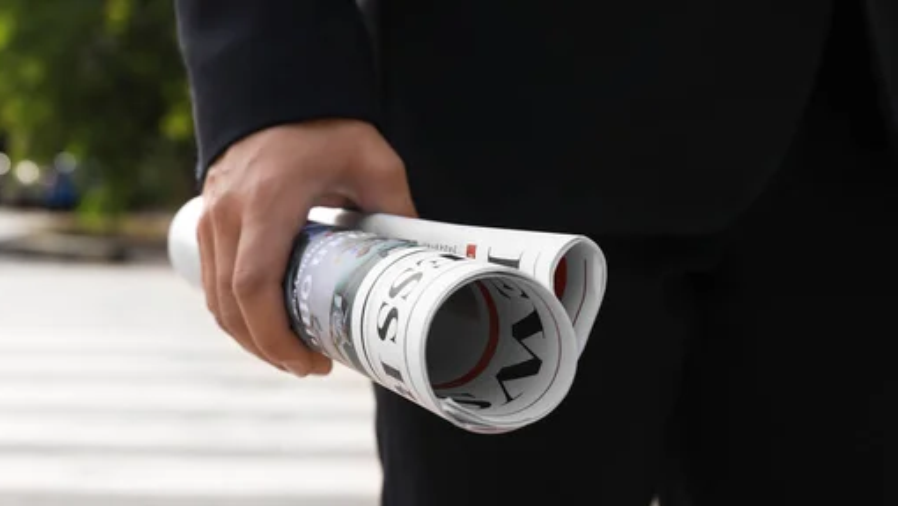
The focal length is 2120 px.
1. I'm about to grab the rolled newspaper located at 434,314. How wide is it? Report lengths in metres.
0.079 m, roughly.
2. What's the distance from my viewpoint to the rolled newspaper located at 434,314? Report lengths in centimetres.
Somewhere near 87.0 cm.
